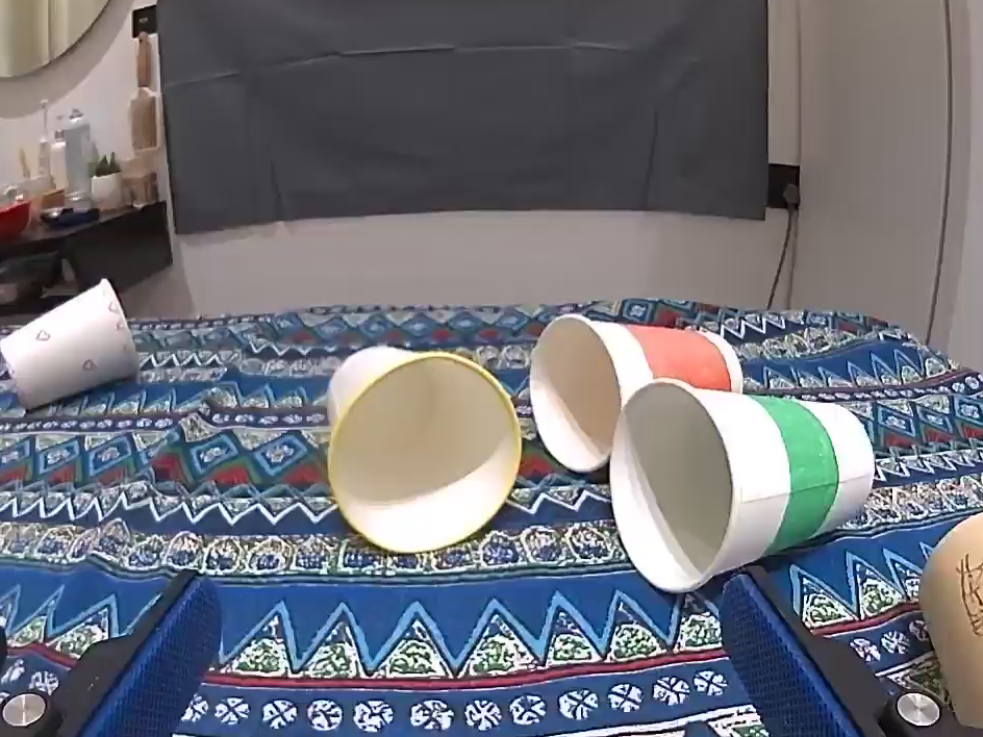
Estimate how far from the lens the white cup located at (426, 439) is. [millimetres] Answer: 245 millimetres.
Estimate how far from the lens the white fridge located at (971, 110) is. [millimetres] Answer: 551 millimetres.
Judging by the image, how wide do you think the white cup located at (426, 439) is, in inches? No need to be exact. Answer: 3 inches.
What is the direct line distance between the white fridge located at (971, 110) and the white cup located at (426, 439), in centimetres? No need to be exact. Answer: 81 centimetres.
